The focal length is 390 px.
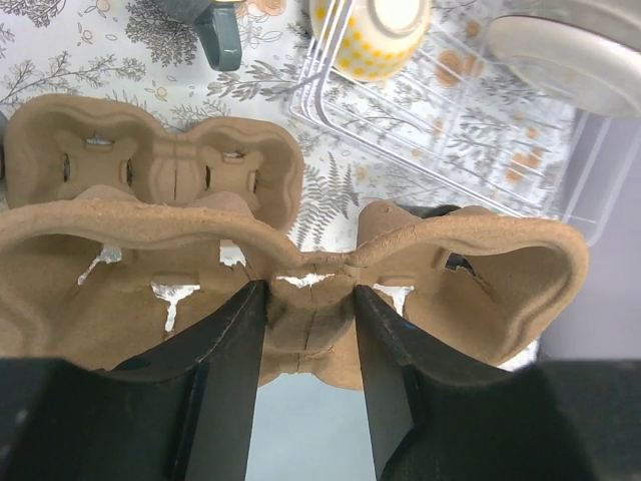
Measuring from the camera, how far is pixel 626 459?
0.028 m

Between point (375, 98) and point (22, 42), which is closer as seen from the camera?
point (22, 42)

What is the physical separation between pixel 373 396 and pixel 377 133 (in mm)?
377

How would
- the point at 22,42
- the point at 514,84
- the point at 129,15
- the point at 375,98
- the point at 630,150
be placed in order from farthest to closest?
the point at 630,150
the point at 514,84
the point at 375,98
the point at 129,15
the point at 22,42

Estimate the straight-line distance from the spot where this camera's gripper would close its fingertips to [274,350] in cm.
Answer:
3.0

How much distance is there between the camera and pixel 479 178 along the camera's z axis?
20.41 inches

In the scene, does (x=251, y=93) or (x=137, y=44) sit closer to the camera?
(x=137, y=44)

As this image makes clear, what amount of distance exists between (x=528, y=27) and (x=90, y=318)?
403 mm

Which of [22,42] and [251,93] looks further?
[251,93]

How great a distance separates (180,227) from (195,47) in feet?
0.924

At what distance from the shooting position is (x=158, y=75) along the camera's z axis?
1.083ft

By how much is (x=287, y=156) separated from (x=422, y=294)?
18.9 centimetres

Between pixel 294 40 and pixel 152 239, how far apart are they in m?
0.318

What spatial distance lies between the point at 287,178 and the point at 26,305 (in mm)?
238

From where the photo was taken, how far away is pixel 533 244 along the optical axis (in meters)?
0.135

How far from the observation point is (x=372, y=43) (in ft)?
1.115

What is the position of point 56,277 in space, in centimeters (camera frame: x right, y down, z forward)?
(-9.2, 1.2, 14.0)

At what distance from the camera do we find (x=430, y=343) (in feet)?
0.287

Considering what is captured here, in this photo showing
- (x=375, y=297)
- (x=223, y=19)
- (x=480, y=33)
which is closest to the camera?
(x=375, y=297)

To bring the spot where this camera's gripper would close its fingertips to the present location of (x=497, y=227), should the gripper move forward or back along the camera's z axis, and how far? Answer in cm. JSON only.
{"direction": "back", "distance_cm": 2.1}

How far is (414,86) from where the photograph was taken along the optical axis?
440 millimetres

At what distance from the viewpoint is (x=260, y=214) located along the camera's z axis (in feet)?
1.214

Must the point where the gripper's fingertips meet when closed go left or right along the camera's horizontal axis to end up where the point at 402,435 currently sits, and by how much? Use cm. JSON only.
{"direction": "right", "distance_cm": 1.7}

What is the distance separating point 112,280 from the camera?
0.160 m

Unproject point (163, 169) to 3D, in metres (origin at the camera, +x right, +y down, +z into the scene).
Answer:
(-0.113, -0.056, 0.296)

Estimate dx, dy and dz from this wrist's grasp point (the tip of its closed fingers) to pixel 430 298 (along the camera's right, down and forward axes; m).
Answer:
(0.061, 0.009, 0.050)

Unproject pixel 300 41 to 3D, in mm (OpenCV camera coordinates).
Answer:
(-11, -194, 374)
